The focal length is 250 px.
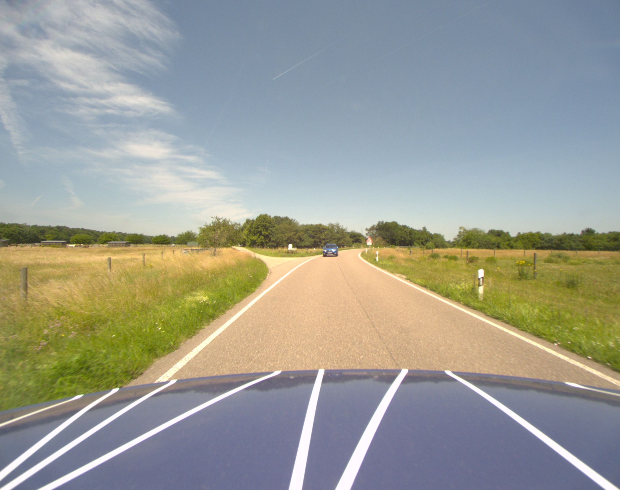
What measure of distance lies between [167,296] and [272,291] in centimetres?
333

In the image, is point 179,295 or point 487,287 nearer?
point 179,295

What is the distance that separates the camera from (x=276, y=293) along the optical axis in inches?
339

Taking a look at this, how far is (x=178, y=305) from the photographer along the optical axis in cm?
707

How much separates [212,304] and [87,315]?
239cm

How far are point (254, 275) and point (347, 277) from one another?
4.37 meters

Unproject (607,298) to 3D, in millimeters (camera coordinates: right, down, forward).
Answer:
(10761, 1938, 8356)

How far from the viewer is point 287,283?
35.3 feet

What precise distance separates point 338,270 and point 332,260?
8.76 metres

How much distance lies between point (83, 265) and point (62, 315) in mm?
16744

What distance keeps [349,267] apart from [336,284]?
7334mm

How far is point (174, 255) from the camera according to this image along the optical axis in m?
26.8

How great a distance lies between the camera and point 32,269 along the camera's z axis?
639 inches

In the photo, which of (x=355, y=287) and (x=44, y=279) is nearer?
(x=355, y=287)

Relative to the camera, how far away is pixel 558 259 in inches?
1120

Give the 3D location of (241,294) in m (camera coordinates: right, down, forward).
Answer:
(-2.18, 1.59, 7.99)

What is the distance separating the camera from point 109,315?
555cm

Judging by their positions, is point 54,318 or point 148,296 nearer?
point 54,318

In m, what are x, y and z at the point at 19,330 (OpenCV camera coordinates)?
(-4.62, 1.36, 4.17)

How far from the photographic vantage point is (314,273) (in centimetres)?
1401

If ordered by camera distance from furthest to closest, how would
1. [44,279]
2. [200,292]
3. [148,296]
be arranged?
[44,279] → [200,292] → [148,296]

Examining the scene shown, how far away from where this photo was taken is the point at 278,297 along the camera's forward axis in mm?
7865

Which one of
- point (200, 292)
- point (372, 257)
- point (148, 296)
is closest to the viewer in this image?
point (148, 296)
